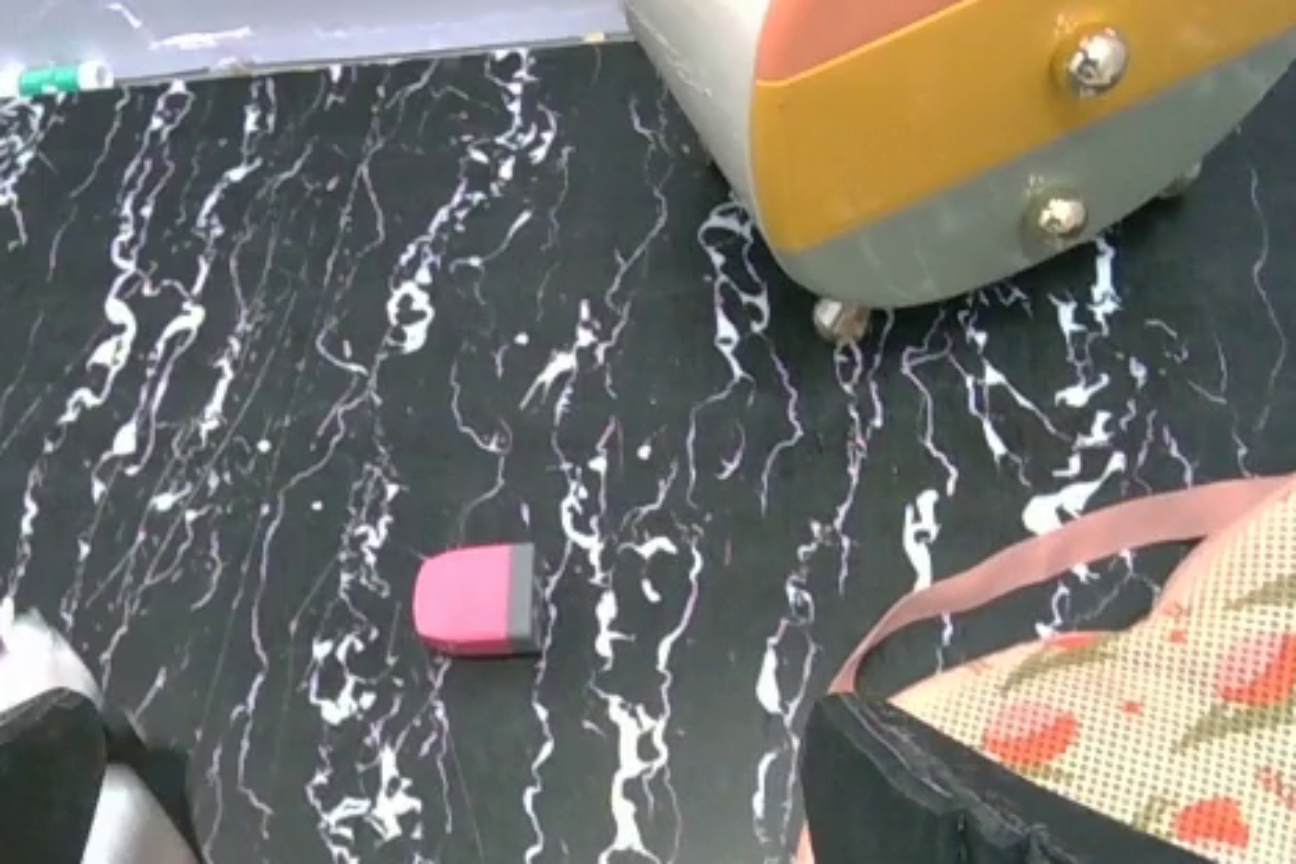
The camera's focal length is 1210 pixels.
* **the small pink block grasp width:** 54 millimeters
* **depth reading for the small pink block:** 502 millimeters
